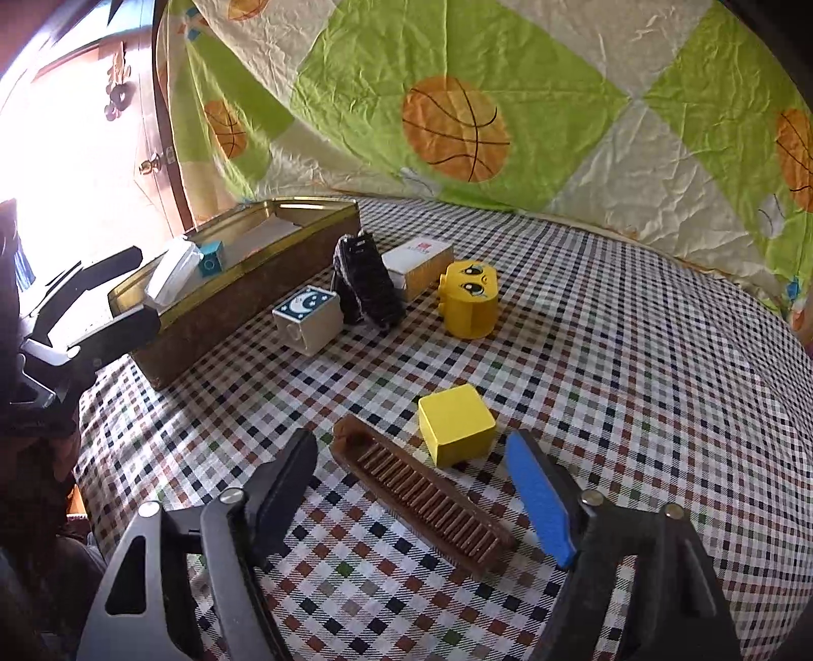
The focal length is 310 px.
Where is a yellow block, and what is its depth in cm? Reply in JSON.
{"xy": [458, 427], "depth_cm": 13.4}
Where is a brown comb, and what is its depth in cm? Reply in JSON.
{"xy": [416, 494], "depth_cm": 12.2}
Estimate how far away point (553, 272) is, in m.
0.282
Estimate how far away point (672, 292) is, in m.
0.247
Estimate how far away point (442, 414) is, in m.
0.140
